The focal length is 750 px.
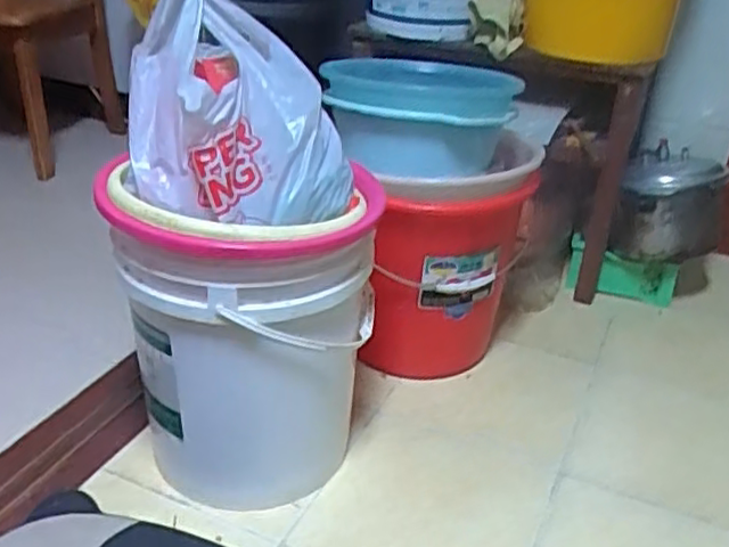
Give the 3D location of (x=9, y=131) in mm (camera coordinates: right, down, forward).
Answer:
(-1005, -402, 2130)

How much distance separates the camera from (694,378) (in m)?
1.31

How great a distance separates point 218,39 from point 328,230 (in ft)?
1.12

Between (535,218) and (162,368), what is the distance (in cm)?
90.3

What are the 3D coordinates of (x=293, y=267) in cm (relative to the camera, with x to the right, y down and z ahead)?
(-7.7, -0.7, 81.5)

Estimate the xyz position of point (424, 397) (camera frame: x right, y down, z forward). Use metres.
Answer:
(0.100, 0.207, 1.258)

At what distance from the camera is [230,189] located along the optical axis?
2.648 ft

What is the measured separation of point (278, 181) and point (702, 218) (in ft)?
3.49

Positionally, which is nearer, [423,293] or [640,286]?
[423,293]

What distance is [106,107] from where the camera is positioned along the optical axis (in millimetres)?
2454

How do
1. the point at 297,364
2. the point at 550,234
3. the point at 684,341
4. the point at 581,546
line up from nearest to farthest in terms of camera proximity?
the point at 297,364, the point at 581,546, the point at 684,341, the point at 550,234

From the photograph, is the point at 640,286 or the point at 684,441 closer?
the point at 684,441

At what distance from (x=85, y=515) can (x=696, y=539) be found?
833 mm

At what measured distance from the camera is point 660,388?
130.5 centimetres

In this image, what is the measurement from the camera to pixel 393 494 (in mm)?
1054

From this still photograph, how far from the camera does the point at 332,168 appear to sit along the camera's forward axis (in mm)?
899

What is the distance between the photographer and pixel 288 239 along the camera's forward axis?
2.668ft

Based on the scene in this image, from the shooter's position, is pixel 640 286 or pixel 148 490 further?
pixel 640 286

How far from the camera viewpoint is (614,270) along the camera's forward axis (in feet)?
5.26

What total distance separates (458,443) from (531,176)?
43.5 centimetres

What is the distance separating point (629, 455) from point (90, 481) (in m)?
0.80

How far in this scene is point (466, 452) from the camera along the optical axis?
45.48 inches

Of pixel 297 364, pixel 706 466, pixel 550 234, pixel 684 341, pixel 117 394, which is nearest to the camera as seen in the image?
pixel 297 364
